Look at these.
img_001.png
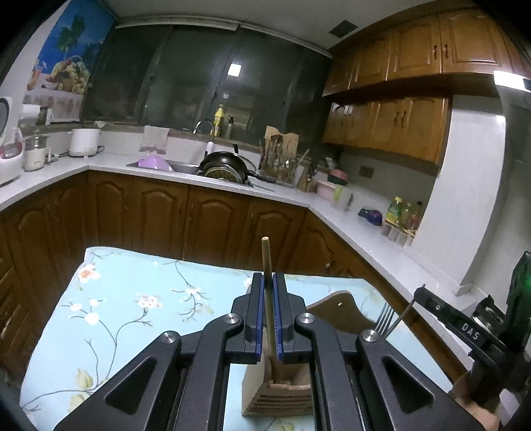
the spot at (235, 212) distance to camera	42.3 inches
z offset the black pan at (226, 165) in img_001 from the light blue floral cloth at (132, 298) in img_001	33.2 inches
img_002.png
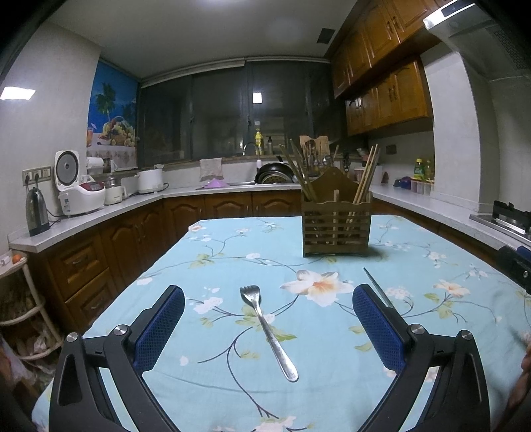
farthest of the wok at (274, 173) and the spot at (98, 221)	the wok at (274, 173)
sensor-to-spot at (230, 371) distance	6.2 inches
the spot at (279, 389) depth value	5.5 inches
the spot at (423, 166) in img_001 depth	36.5 inches
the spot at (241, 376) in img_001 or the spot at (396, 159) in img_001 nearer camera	the spot at (241, 376) in img_001
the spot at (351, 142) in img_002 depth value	80.4 inches
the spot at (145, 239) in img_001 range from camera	40.3 inches
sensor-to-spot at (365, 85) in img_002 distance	52.1 inches
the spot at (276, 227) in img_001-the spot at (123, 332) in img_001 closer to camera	the spot at (123, 332) in img_001
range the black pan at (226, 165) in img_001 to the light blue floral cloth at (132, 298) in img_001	37.8 inches
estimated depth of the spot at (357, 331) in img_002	7.6 inches
